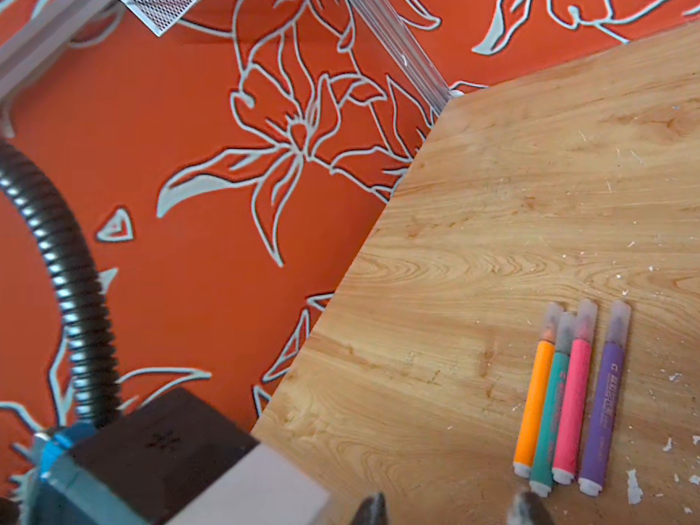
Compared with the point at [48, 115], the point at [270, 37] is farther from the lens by 12.2 centimetres.
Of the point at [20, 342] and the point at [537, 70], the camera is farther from the point at [537, 70].
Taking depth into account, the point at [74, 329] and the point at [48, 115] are 55.5 centimetres apart.
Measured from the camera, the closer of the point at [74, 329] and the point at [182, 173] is the point at [74, 329].
